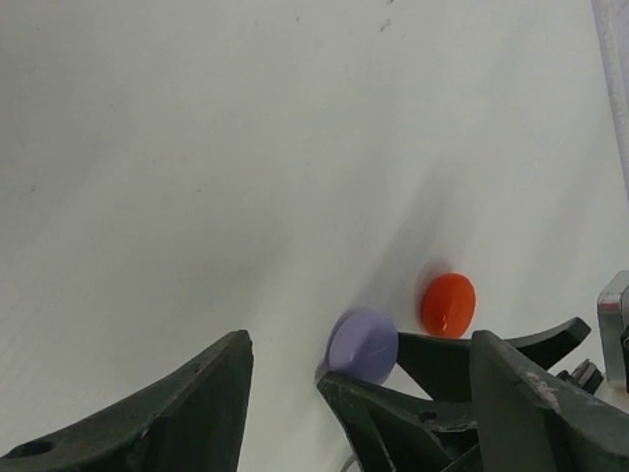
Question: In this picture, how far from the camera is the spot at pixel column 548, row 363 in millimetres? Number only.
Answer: 264

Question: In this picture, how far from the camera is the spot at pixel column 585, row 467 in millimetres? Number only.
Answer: 69

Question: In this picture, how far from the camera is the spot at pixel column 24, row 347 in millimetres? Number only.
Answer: 193

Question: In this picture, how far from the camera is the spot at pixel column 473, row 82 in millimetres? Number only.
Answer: 366

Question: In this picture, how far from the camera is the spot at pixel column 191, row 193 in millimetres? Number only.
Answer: 230

